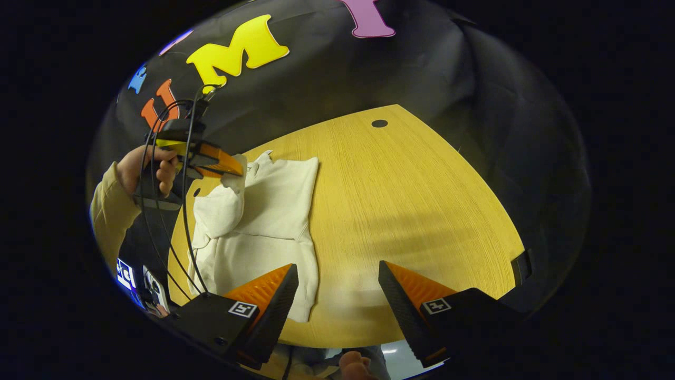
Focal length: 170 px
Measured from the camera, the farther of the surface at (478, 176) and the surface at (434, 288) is the surface at (478, 176).
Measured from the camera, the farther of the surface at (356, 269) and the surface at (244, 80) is the surface at (244, 80).
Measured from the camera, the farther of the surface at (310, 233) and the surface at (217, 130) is the surface at (217, 130).
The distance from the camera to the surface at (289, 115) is 57 cm.
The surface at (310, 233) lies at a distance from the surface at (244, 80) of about 60 cm.
